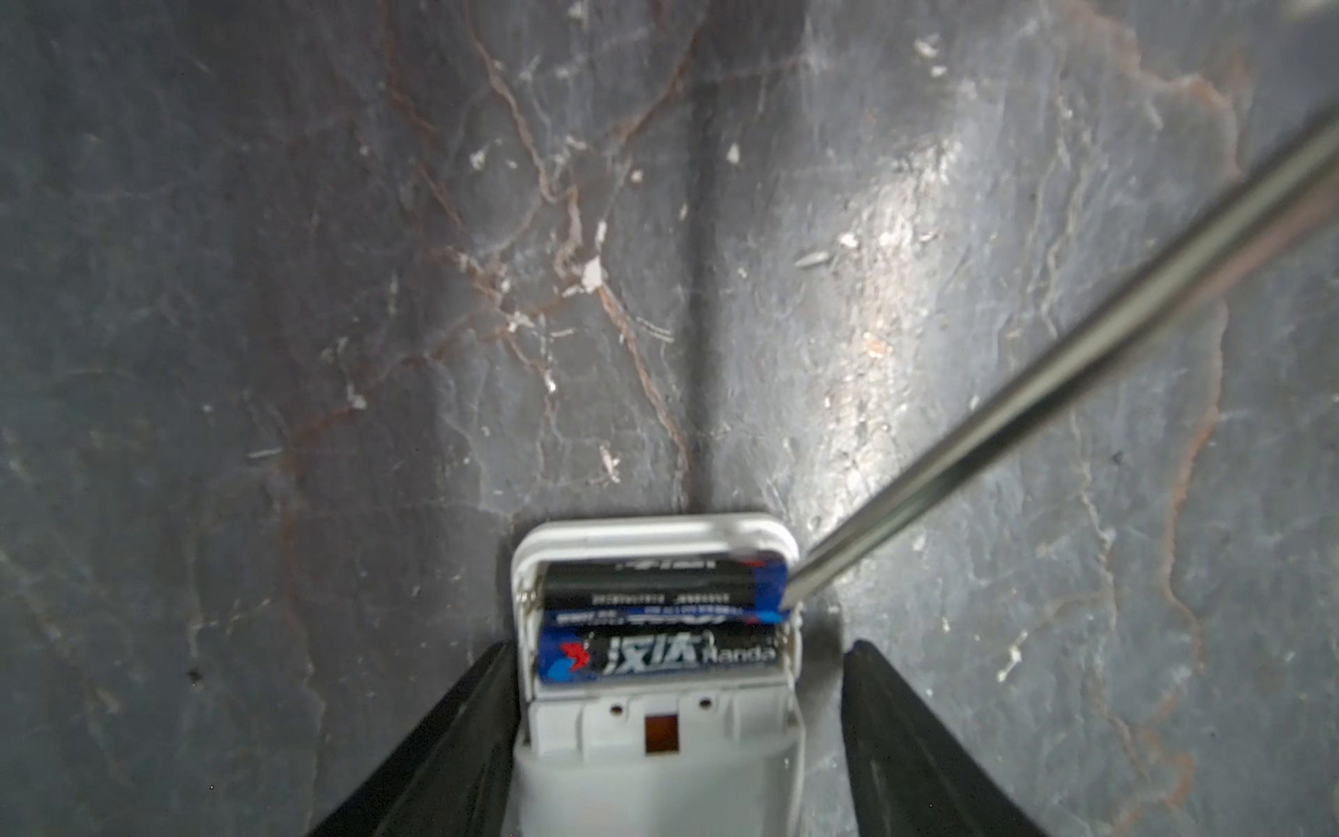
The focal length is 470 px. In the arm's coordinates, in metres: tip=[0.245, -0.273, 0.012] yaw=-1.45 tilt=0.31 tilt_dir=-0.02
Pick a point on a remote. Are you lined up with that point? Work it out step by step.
Remote: at (653, 768)
Spot straight below the gripper: (673, 675)
Offset right in the picture ≈ -0.005 m
Offset up in the picture ≈ -0.006 m
Picture right, in the arm's axes = (cos(yaw), sin(yaw)) = (cos(-1.45), sin(-1.45)) = (0.121, -0.993)
Picture up, in the arm's axes = (-sin(yaw), cos(yaw)) = (0.993, 0.121)
Move = offset right × picture right + offset up × picture up = -0.005 × (0.121, -0.993) + (-0.006) × (0.993, 0.121) = (-0.007, 0.004) m
New position = tip + move = (0.245, -0.273) + (-0.007, 0.004) = (0.238, -0.269) m
Length of the move = √((-0.007)² + 0.004²) = 0.008 m
Lined up (within 0.02 m)? 0.008 < 0.02, so yes
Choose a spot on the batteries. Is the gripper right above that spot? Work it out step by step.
Batteries: at (660, 623)
Spot straight below the gripper: (673, 675)
Offset right in the picture ≈ -0.003 m
Offset up in the picture ≈ 0.017 m
Picture right, in the arm's axes = (cos(yaw), sin(yaw)) = (cos(-1.45), sin(-1.45)) = (0.121, -0.993)
Picture up, in the arm's axes = (-sin(yaw), cos(yaw)) = (0.993, 0.121)
Move = offset right × picture right + offset up × picture up = -0.003 × (0.121, -0.993) + 0.017 × (0.993, 0.121) = (0.017, 0.005) m
New position = tip + move = (0.245, -0.273) + (0.017, 0.005) = (0.262, -0.268) m
Length of the move = √(0.017² + 0.005²) = 0.018 m
Lined up (within 0.02 m)? 0.018 < 0.02, so yes
